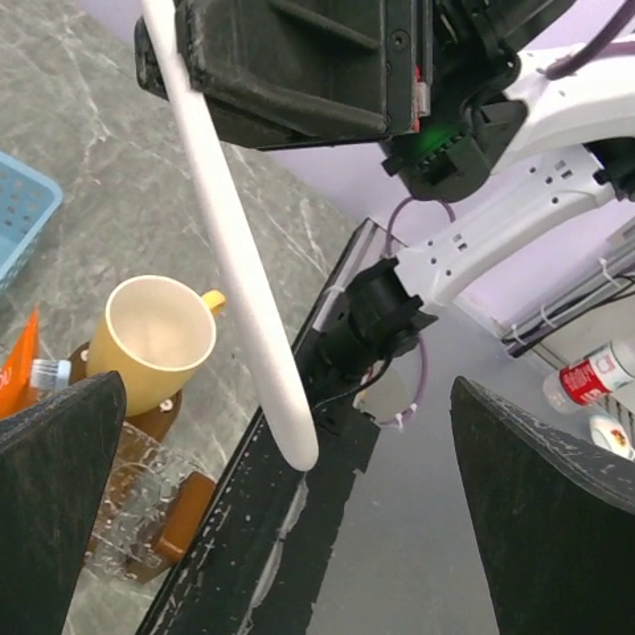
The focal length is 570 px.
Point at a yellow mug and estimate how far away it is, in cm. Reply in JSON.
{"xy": [155, 331], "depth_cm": 45.1}
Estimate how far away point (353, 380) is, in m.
0.638
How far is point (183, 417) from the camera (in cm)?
52.2
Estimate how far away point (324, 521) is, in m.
0.538
